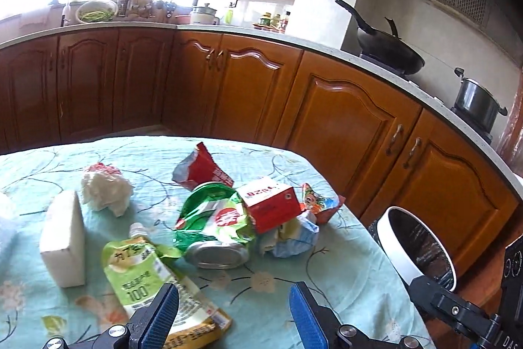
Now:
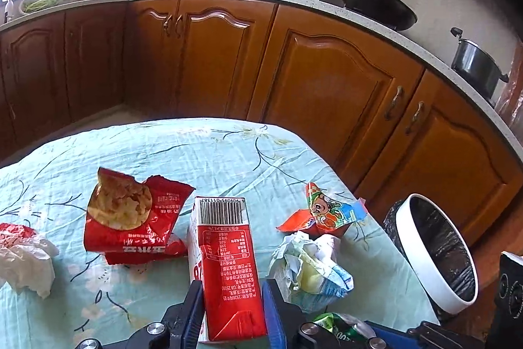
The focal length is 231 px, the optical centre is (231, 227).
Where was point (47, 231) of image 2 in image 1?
hidden
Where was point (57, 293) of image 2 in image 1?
[127, 216]
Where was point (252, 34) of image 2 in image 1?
[281, 75]
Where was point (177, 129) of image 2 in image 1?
[217, 143]
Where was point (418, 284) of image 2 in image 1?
[391, 266]
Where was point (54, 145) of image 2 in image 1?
[114, 140]
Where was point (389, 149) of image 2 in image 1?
[390, 181]
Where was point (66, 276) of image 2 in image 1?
[135, 209]
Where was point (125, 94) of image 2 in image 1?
[164, 115]
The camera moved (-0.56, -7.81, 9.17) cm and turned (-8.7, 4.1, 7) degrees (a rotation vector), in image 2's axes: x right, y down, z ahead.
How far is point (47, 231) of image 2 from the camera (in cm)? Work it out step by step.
In image 1: hidden, so can't triangulate
Estimated depth ≈ 15.3 cm
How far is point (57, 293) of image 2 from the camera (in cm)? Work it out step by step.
In image 1: (127, 216)
Lens distortion: too large to triangulate
Estimated depth ≈ 12.7 cm
